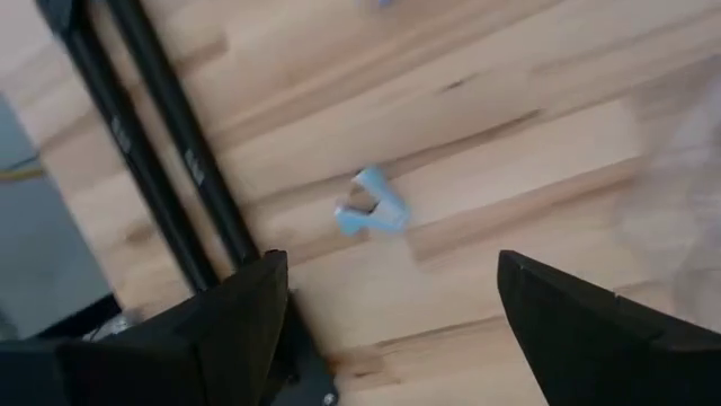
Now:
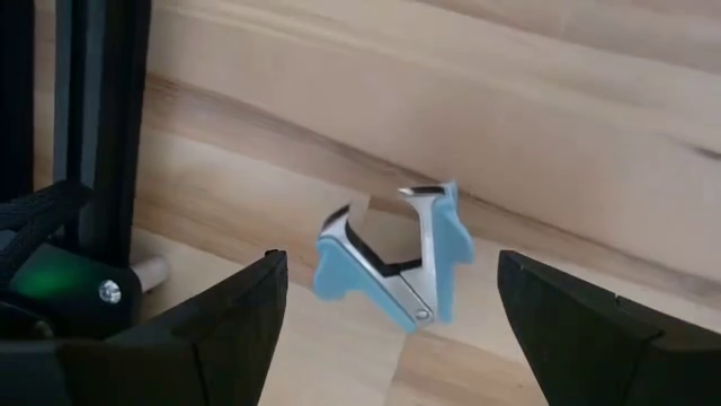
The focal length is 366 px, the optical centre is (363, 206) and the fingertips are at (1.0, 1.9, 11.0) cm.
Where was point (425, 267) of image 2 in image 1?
[380, 201]
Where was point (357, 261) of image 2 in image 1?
[353, 214]
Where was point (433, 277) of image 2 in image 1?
[388, 201]
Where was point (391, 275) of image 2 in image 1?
[370, 212]
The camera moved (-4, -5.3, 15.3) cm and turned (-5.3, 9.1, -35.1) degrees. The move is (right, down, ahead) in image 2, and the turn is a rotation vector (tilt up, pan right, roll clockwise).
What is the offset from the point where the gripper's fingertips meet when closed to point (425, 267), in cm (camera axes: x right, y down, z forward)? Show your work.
In image 1: (380, 201)
Lens distortion: small
With the camera's turn undone = (380, 201) rotated by (5.3, -9.1, 35.1) degrees = (335, 162)
Parallax in y = 162 - 267 = -105 px
Pixels from centre = 162 - 206 = -44 px
Depth = (focal length · move down - pixels from centre · move ahead) / parallax = (366 · (-5.3) - (-44) · 15.3) / (-105) = (-1939.8 - (-673.2)) / (-105) = -1266.6 / (-105) = 12.1 cm
Right of the camera = (x - centre x) · depth / focal length = (425 - 363) · 12.1 / 366 = 2.0 cm
Down from the camera = (y - centre y) · depth / focal length = (267 - 206) · 12.1 / 366 = 2.0 cm
Offset = (right, down, depth) - fingertips = (2.0, 2.0, 12.1) - (1.0, 1.9, 11.0) = (1.0, 0.1, 1.1) cm
Between the fingers? maybe
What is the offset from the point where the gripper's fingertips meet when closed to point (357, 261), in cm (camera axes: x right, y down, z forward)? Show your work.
In image 1: (353, 214)
Lens distortion: small
With the camera's turn undone = (353, 214) rotated by (5.3, -9.1, 35.1) degrees = (305, 157)
Parallax in y = 157 - 261 = -104 px
Pixels from centre = 157 - 206 = -49 px
Depth = (focal length · move down - pixels from centre · move ahead) / parallax = (366 · (-5.3) - (-49) · 15.3) / (-104) = (-1939.8 - (-749.7)) / (-104) = -1190.1 / (-104) = 11.4 cm
Right of the camera = (x - centre x) · depth / focal length = (357 - 363) · 11.4 / 366 = -0.2 cm
Down from the camera = (y - centre y) · depth / focal length = (261 - 206) · 11.4 / 366 = 1.7 cm
Offset = (right, down, depth) - fingertips = (-0.2, 1.7, 11.4) - (1.0, 1.9, 11.0) = (-1.2, -0.2, 0.4) cm
Between the fingers? yes
